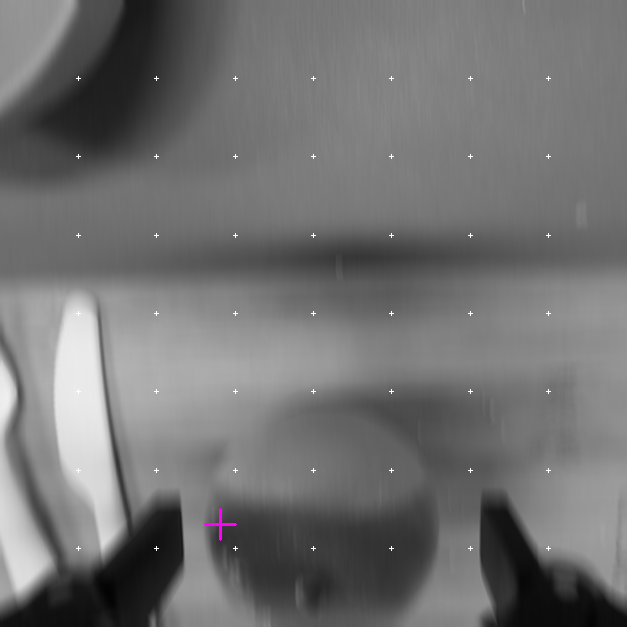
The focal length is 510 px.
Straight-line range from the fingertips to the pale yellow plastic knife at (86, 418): 0.10 metres.
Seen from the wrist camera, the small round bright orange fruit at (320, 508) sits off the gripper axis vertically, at 0.01 metres up.
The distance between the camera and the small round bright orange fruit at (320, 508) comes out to 0.14 metres.
